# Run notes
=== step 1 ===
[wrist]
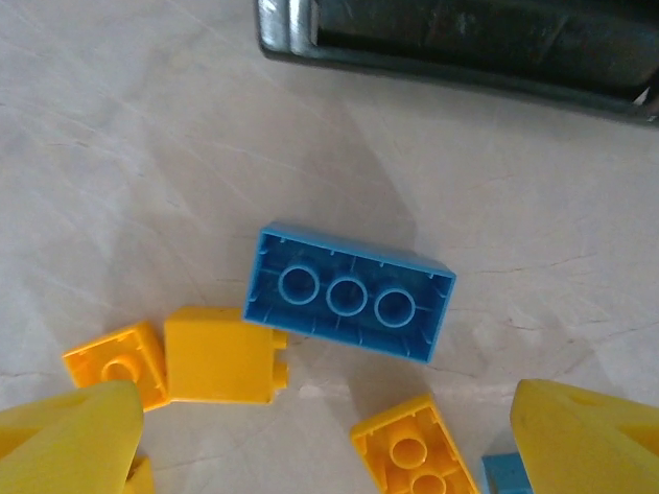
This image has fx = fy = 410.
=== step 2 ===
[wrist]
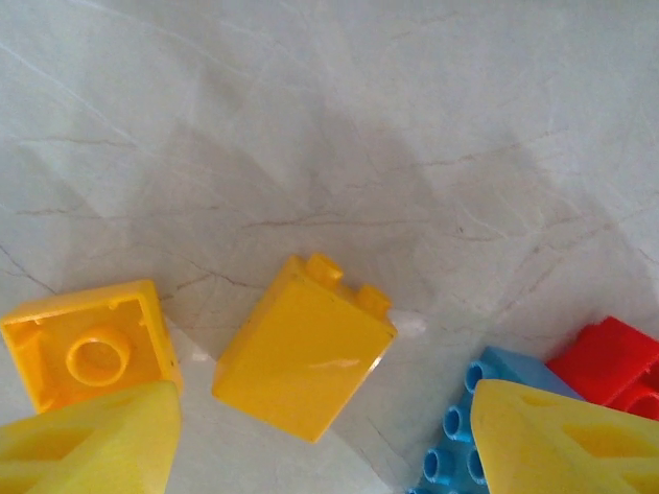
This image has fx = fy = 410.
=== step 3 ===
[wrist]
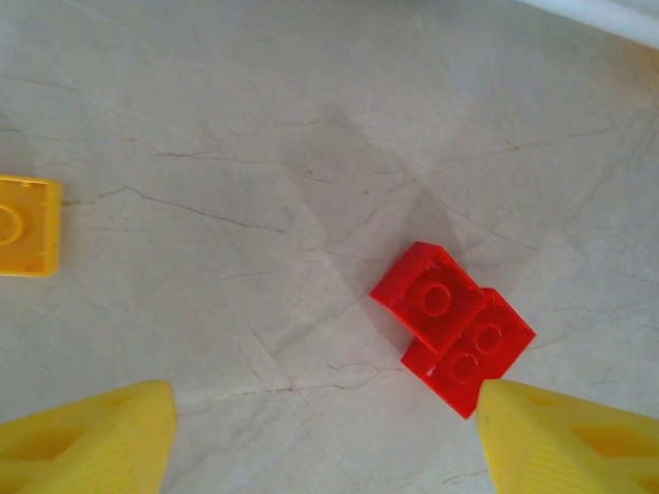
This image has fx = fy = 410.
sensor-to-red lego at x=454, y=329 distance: 16.5 cm
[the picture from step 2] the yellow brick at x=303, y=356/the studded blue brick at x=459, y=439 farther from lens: The studded blue brick
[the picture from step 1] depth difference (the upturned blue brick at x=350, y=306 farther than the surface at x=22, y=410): 6.2 cm
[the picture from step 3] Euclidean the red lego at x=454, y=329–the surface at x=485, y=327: 1.6 cm
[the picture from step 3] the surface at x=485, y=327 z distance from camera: 17.1 cm
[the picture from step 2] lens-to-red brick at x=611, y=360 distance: 11.4 cm
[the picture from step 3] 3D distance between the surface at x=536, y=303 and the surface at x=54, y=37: 22.9 cm
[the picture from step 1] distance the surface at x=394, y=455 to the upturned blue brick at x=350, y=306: 5.6 cm
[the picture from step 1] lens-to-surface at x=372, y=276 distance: 13.6 cm
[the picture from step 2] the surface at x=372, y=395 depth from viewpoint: 12.5 cm
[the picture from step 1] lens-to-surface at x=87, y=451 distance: 7.2 cm
